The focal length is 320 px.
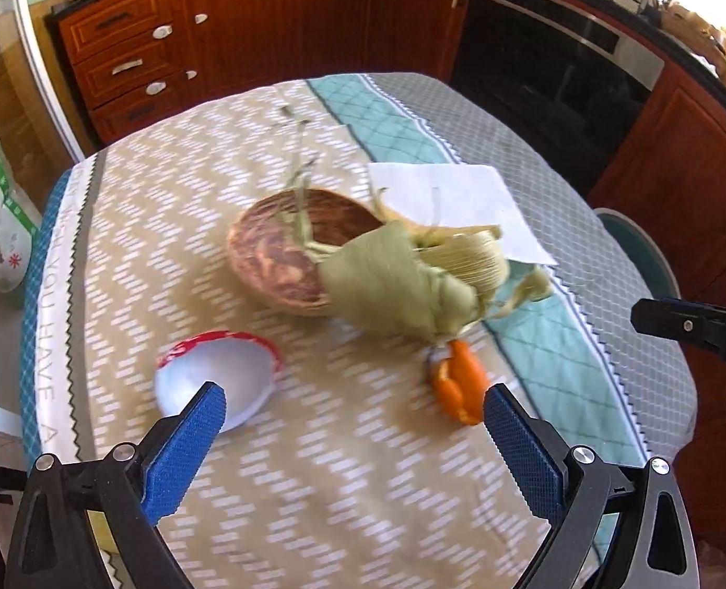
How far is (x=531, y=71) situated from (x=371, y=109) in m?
0.64

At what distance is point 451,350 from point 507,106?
895 mm

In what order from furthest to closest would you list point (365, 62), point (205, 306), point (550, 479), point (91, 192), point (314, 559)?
1. point (365, 62)
2. point (91, 192)
3. point (205, 306)
4. point (314, 559)
5. point (550, 479)

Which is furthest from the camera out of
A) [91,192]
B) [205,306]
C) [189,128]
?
[189,128]

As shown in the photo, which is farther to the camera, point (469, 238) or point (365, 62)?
point (365, 62)

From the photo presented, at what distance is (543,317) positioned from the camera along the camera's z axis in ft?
0.69

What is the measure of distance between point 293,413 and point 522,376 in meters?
0.15

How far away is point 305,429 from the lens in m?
0.16

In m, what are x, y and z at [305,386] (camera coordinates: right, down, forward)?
(-0.033, 0.053, 0.177)

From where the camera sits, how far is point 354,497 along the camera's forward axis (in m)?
0.15

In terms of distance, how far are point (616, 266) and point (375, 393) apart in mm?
273

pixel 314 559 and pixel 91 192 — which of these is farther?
pixel 91 192

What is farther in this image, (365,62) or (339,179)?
(365,62)

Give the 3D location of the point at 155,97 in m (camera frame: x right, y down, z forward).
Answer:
(-0.783, -0.763, 0.866)

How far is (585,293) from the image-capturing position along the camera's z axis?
0.748 feet

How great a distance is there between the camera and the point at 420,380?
0.603ft

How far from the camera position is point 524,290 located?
181mm

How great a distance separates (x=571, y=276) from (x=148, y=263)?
0.35 m

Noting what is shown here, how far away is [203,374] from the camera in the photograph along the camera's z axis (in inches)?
6.44

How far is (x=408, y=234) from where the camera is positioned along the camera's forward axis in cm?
13.5

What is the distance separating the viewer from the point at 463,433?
16.8 cm

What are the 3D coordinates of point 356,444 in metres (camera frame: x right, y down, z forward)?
(-0.003, 0.082, 0.162)

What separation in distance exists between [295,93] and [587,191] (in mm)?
717
